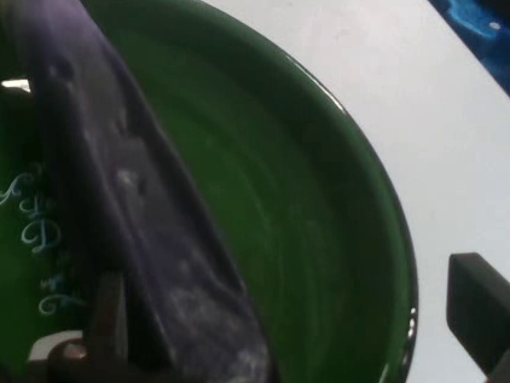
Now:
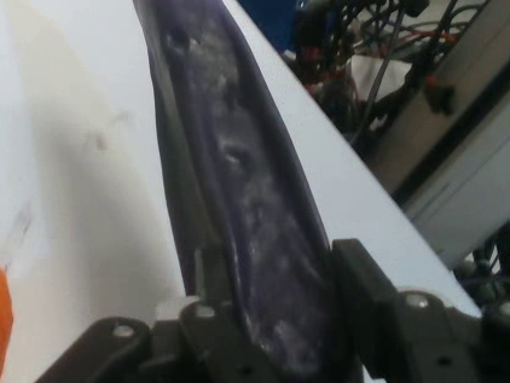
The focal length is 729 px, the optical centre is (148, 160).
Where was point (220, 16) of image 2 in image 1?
moved
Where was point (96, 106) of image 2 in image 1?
out of view
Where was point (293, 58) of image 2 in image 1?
out of view
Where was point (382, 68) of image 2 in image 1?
out of view
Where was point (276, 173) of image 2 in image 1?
moved
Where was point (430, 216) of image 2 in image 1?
out of view
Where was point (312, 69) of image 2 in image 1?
out of view
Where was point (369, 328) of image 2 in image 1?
on the gripper
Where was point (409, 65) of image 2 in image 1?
out of view
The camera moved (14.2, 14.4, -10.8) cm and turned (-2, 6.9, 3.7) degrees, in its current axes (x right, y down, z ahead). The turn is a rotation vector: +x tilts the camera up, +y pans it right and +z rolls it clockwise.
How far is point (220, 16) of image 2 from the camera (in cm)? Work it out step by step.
Same point in image 1: it moved, so can't triangulate
Depth by eye ≈ 21.0 cm
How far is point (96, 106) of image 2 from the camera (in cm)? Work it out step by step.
Same point in image 1: out of view, so can't triangulate
Depth by eye ≈ 33.5 cm
